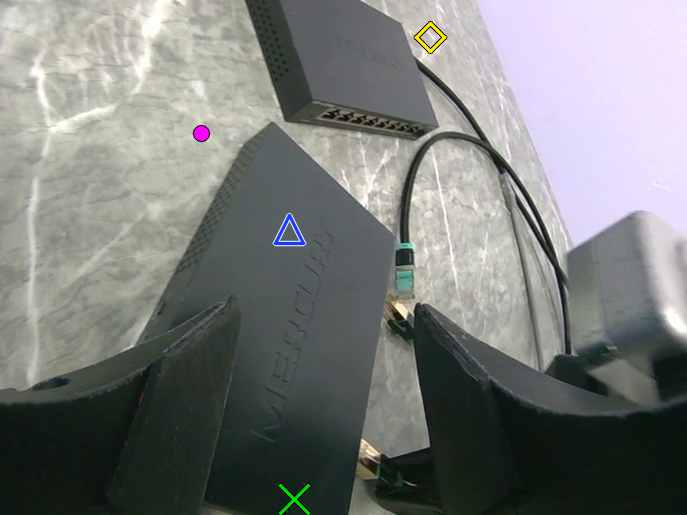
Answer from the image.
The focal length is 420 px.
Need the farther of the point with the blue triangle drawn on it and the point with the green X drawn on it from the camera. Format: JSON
{"estimate": "point with the blue triangle drawn on it"}
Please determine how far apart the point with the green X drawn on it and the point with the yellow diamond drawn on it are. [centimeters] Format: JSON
{"estimate_cm": 49.5}
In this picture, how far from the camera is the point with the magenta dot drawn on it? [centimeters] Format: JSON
{"estimate_cm": 20.3}
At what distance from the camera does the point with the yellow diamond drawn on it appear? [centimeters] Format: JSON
{"estimate_cm": 48.5}
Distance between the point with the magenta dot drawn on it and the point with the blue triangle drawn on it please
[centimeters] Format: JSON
{"estimate_cm": 6.6}
